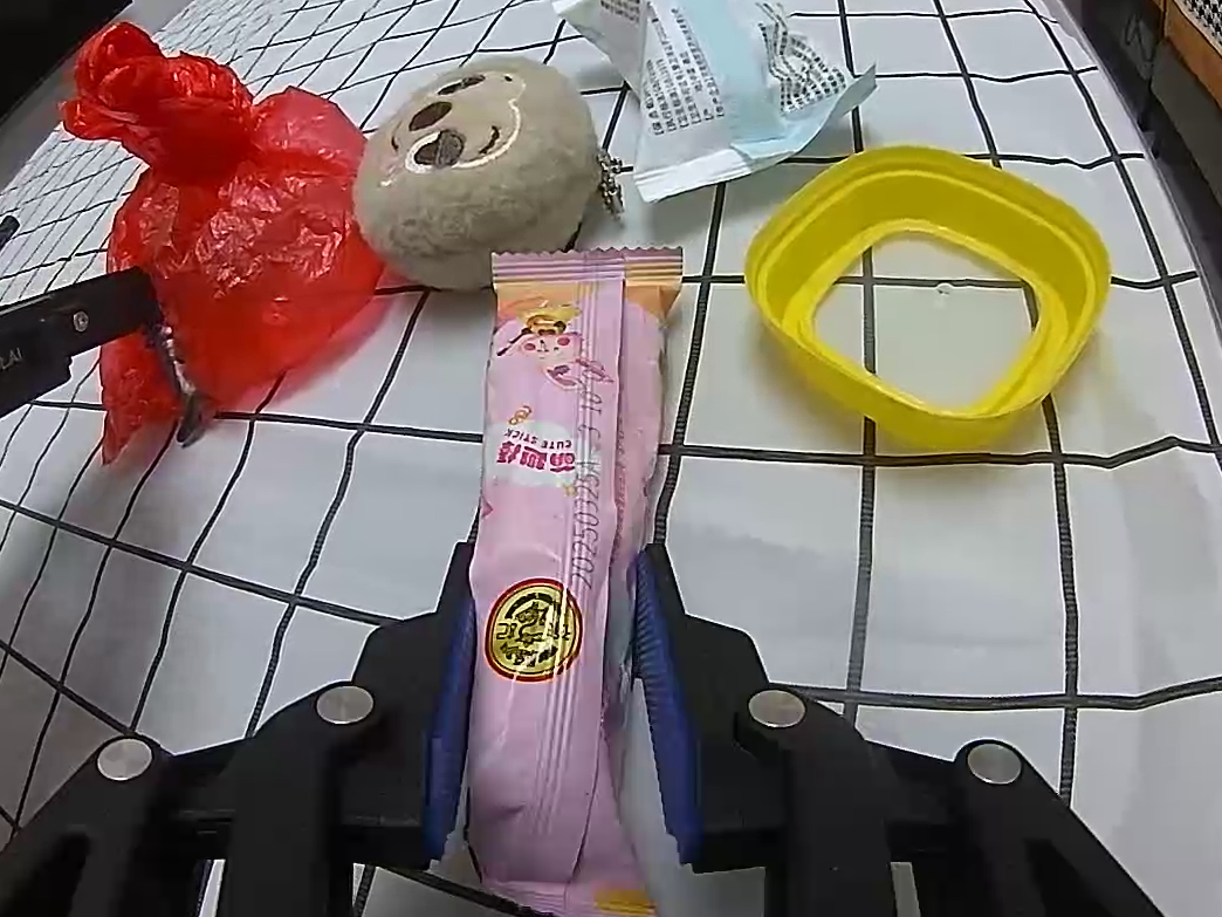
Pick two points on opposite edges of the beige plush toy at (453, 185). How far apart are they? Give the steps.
Physical size: about 6.4 cm
Endpoints: (362, 234), (590, 113)
Size in pixels = sqrt((590 - 362)^2 + (234 - 113)^2) = 258 px
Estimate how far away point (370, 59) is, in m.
0.326
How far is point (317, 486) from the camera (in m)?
0.168
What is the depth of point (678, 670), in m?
0.086
